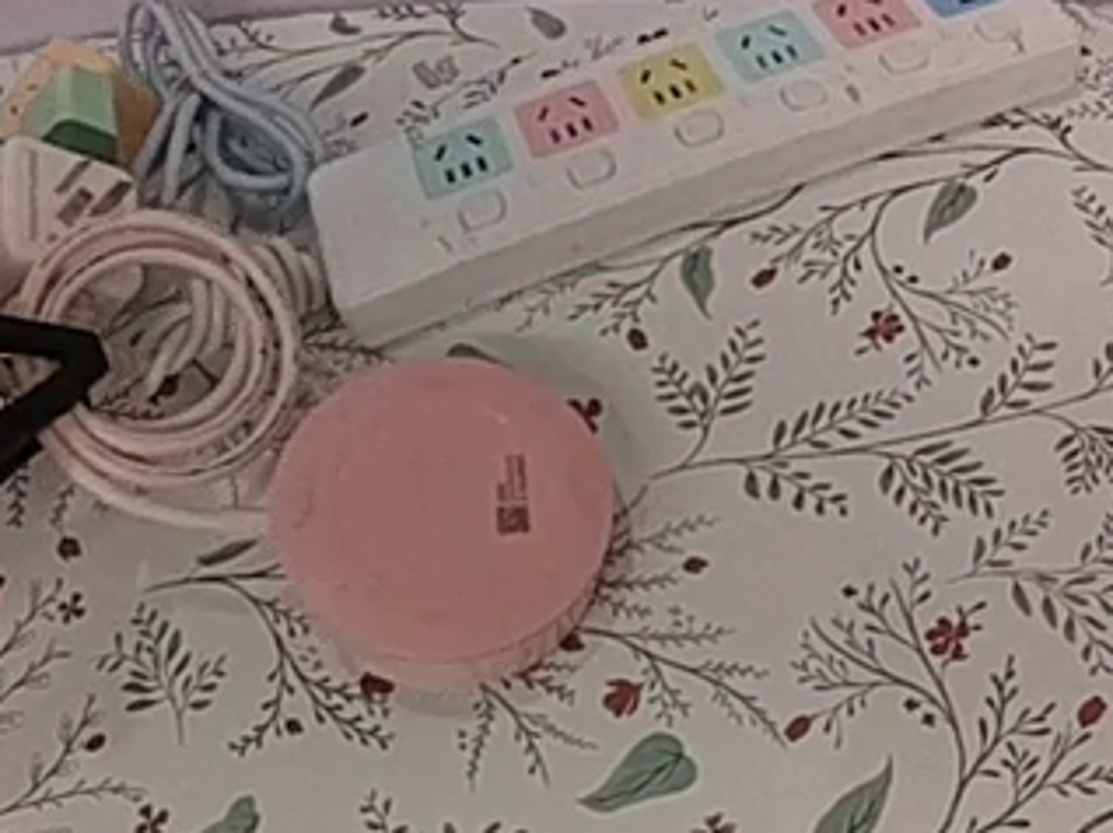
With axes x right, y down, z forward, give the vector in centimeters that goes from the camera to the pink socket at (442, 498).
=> -3.5, 1.2, 35.1
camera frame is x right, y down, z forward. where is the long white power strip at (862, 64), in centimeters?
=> 11.2, -14.7, 42.0
